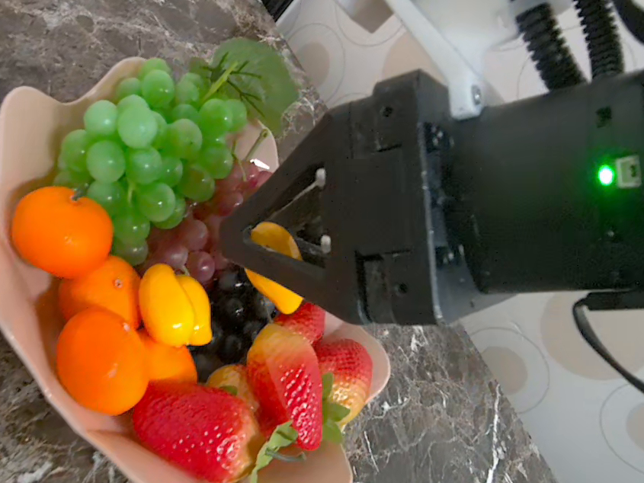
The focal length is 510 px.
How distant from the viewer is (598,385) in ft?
2.049

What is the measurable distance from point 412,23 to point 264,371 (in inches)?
6.15

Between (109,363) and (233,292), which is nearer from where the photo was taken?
(109,363)

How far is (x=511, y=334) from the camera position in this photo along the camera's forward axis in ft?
2.167

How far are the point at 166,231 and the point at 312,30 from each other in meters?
0.508

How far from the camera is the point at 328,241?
0.566ft

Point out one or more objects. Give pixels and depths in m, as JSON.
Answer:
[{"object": "pink wavy-rimmed fruit bowl", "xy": [3, 161], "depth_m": 0.209}]

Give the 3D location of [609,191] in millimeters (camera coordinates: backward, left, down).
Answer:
(-143, -70, -11)

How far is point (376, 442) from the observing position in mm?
397

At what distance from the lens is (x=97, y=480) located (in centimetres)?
22.9

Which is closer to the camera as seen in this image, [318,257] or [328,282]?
[328,282]

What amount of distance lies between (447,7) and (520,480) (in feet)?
1.548

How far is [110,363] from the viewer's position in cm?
19.4

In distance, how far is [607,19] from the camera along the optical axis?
195mm

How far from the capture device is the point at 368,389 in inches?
11.81

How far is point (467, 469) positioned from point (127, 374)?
1.194 feet

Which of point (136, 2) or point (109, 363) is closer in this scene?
point (109, 363)

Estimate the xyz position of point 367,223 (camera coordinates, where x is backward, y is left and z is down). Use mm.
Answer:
(-150, -12, -4)
